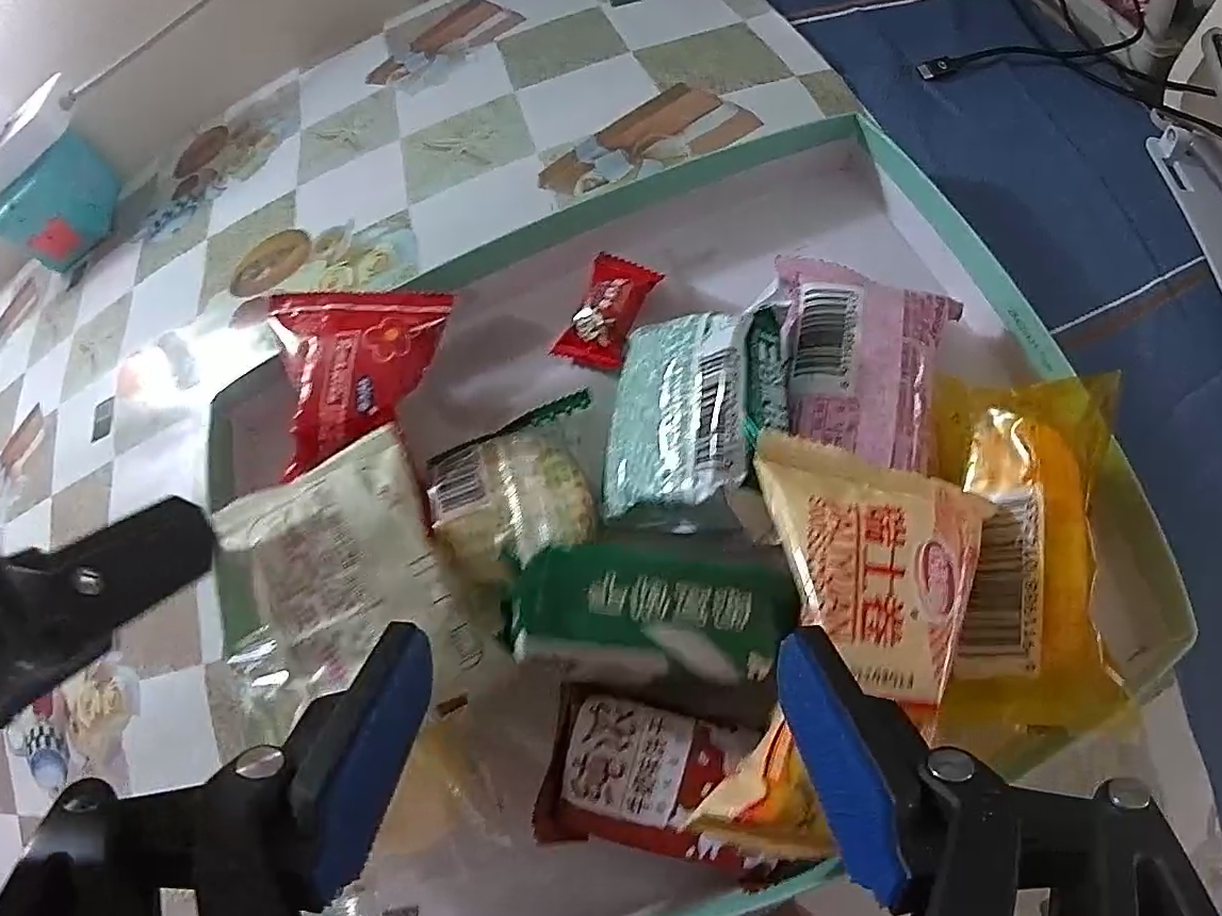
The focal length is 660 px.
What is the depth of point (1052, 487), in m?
0.141
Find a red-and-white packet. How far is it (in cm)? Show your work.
Position in the image: (619, 283)
Edge pixels: (582, 363), (631, 262)
Span in the image = √((631 − 582)² + (363 − 262)²) = 112 px
Actual span ≈ 4.1 cm
Depth = focal length × actual span ÷ span in the image = 660 × 4.1 ÷ 112 = 24.2 cm
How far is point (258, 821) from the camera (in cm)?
6.0
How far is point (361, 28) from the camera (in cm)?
36.2
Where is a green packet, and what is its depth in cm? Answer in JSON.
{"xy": [614, 610], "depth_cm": 15.5}
